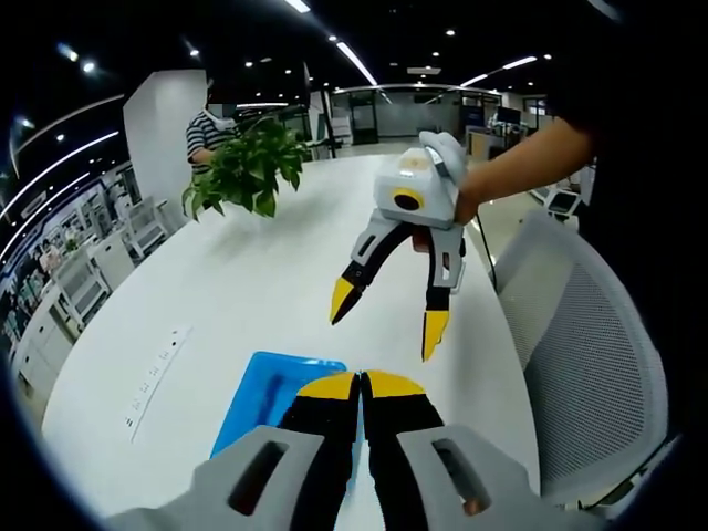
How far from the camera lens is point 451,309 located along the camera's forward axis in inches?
14.11

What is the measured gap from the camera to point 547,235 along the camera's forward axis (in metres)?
0.295

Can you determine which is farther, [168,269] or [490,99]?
[490,99]

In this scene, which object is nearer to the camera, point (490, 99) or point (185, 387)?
point (185, 387)

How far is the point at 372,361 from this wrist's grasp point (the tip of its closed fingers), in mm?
198

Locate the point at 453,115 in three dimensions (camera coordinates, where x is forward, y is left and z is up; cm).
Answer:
(478.9, -244.8, 392.8)

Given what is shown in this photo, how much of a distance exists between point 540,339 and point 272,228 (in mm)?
739

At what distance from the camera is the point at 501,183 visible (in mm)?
234

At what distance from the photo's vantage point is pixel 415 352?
30.3cm

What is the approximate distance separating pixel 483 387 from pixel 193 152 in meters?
1.624

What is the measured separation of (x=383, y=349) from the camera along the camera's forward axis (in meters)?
0.315

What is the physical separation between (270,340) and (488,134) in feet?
17.996

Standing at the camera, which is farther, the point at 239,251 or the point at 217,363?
the point at 239,251

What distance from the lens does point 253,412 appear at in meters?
0.229

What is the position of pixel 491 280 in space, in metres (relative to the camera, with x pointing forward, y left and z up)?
(0.419, -0.269, -0.028)

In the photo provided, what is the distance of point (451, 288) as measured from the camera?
0.677ft

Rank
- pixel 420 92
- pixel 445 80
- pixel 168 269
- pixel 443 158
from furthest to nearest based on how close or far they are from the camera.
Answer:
pixel 420 92 → pixel 445 80 → pixel 168 269 → pixel 443 158

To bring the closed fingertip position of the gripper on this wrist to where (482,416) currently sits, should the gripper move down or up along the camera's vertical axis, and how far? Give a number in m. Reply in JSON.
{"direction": "down", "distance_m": 0.120}

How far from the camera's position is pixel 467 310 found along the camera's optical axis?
1.153ft

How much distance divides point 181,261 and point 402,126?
615.3 centimetres

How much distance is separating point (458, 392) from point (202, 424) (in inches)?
13.72

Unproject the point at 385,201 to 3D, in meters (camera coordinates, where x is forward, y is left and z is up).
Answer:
(0.207, -0.024, 0.059)

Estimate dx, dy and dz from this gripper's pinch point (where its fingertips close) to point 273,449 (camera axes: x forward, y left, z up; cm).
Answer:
(-6.7, 2.8, 0.6)

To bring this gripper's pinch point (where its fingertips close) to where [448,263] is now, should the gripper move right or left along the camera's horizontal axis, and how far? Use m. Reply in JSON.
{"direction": "right", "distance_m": 0.082}

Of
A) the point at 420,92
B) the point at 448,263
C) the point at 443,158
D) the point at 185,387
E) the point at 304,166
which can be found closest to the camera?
the point at 443,158

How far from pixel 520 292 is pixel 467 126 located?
19.386 ft

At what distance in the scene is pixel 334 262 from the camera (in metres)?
0.506
